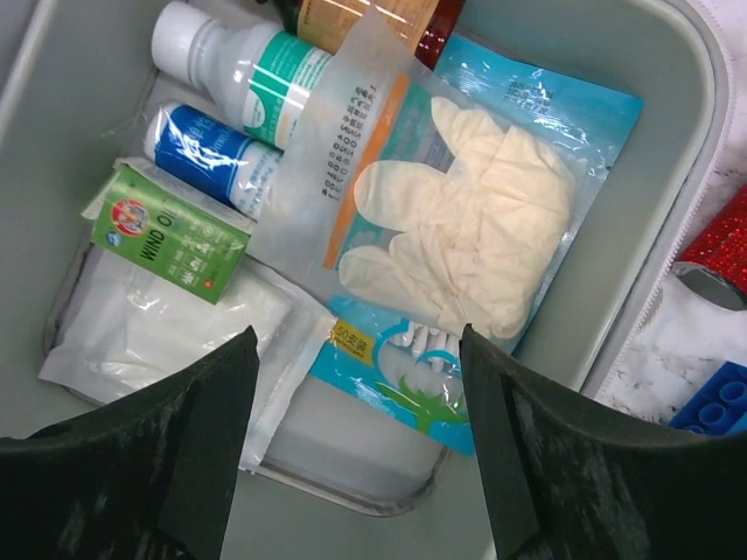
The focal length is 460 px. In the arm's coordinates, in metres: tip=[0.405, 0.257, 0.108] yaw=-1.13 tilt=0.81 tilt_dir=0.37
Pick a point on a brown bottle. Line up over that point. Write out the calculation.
Brown bottle: at (424, 23)
Spot straight below the gripper: (354, 315)
Error right in the picture ≈ 0.028 m
Error up in the picture ≈ 0.117 m
Picture right, in the arm's axes = (cos(yaw), sin(yaw)) = (cos(-1.13), sin(-1.13)) = (0.427, -0.904)
Picture up, in the arm's axes = (-sin(yaw), cos(yaw)) = (0.904, 0.427)
Move = error right × picture right + error up × picture up = 0.028 × (0.427, -0.904) + 0.117 × (0.904, 0.427) = (0.118, 0.025) m
Target = tip + move = (0.405, 0.257) + (0.118, 0.025) = (0.523, 0.282) m
Distance to move = √(0.118² + 0.025²) = 0.121 m
Lined up before moving (within 0.02 m)? 0.121 ≥ 0.02, so no
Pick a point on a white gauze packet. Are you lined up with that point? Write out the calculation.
White gauze packet: at (133, 329)
Spot straight below the gripper: (354, 315)
Error right in the picture ≈ -0.100 m
Error up in the picture ≈ -0.003 m
Picture right, in the arm's axes = (cos(yaw), sin(yaw)) = (cos(-1.13), sin(-1.13)) = (0.427, -0.904)
Picture up, in the arm's axes = (-sin(yaw), cos(yaw)) = (0.904, 0.427)
Move = error right × picture right + error up × picture up = -0.100 × (0.427, -0.904) + (-0.003) × (0.904, 0.427) = (-0.045, 0.089) m
Target = tip + move = (0.405, 0.257) + (-0.045, 0.089) = (0.360, 0.346) m
Distance to move = √((-0.045)² + 0.089²) = 0.100 m
Lined up (within 0.02 m)? 0.100 ≥ 0.02, so no
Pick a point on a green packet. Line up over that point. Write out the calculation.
Green packet: at (154, 221)
Spot straight below the gripper: (354, 315)
Error right in the picture ≈ -0.081 m
Error up in the picture ≈ 0.044 m
Picture right, in the arm's axes = (cos(yaw), sin(yaw)) = (cos(-1.13), sin(-1.13)) = (0.427, -0.904)
Picture up, in the arm's axes = (-sin(yaw), cos(yaw)) = (0.904, 0.427)
Move = error right × picture right + error up × picture up = -0.081 × (0.427, -0.904) + 0.044 × (0.904, 0.427) = (0.005, 0.092) m
Target = tip + move = (0.405, 0.257) + (0.005, 0.092) = (0.410, 0.349) m
Distance to move = √(0.005² + 0.092²) = 0.092 m
Lined up before moving (within 0.02 m)? 0.092 ≥ 0.02, so no
